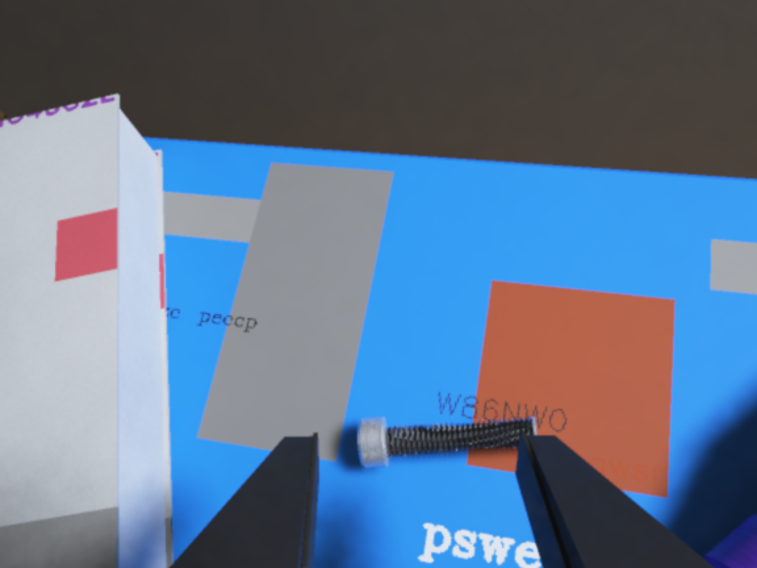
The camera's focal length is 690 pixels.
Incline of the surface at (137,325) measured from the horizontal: 90°
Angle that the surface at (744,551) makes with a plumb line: 33°
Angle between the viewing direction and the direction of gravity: 25°
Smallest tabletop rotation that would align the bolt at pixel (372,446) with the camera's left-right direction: 2°
